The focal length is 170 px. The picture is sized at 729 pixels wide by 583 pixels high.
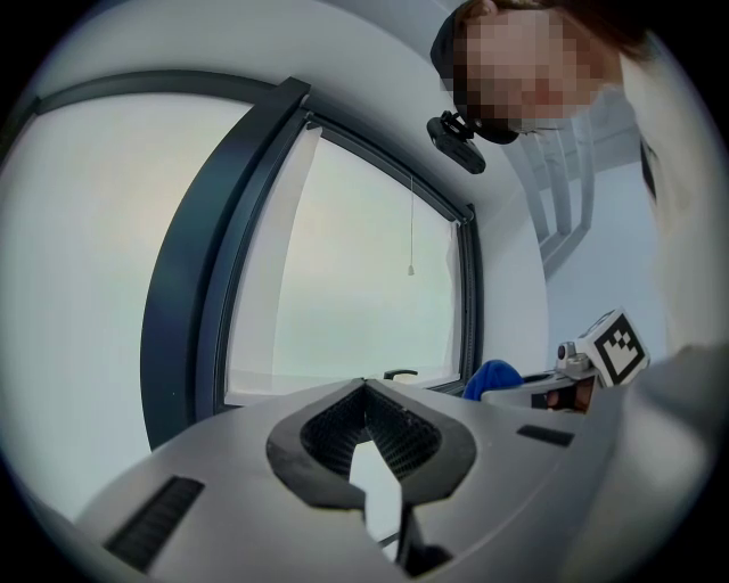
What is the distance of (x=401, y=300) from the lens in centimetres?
53.2

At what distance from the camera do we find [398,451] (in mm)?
70

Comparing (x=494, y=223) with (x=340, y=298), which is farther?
(x=494, y=223)

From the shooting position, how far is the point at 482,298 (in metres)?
0.654

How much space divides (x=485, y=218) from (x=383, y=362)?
80.3 cm

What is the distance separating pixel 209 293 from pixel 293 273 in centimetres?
18.2

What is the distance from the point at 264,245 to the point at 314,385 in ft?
1.110

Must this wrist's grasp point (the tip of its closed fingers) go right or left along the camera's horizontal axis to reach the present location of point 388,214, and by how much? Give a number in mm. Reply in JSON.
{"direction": "right", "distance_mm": 77}

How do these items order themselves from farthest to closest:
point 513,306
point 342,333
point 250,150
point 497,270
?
1. point 497,270
2. point 513,306
3. point 342,333
4. point 250,150

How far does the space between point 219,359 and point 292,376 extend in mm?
161

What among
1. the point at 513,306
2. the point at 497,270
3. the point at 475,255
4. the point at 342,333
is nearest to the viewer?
the point at 342,333

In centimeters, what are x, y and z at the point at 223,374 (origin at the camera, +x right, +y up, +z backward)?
(-24.4, -14.2, -23.4)

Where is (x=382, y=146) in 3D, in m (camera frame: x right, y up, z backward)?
(0.058, 0.468, -0.447)

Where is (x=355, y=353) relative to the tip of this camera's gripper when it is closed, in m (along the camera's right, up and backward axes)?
(-0.028, -0.104, -0.322)

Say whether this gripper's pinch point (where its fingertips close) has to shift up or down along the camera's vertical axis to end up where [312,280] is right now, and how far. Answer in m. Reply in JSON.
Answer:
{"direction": "up", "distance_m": 0.082}

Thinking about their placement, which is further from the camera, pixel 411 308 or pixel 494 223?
pixel 494 223

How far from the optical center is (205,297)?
20.9 centimetres

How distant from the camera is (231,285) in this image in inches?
9.86

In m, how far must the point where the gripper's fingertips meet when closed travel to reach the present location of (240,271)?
0.290

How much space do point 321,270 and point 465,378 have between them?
0.679m

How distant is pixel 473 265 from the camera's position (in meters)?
0.688

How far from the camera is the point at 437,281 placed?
64.6 centimetres

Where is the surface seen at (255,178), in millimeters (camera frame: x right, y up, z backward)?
(-208, 222, -263)

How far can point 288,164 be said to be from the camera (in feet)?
1.238

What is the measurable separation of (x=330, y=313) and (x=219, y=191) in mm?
334

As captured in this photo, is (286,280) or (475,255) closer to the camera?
(286,280)

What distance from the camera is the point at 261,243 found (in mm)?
335
